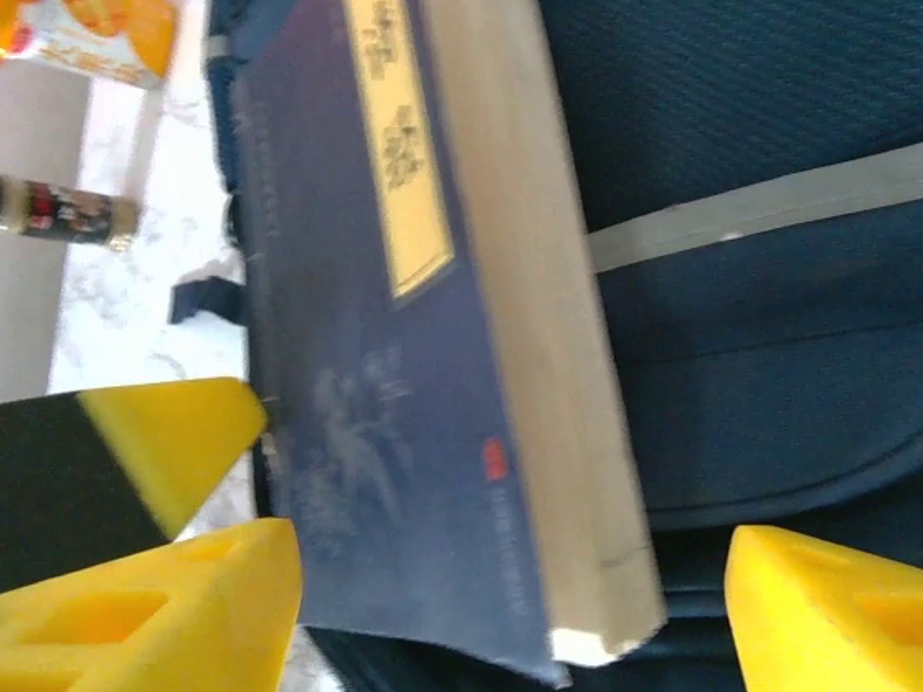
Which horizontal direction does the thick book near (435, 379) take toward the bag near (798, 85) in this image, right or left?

Right

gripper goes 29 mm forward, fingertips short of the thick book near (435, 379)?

Yes

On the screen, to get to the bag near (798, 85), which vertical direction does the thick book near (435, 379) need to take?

Up

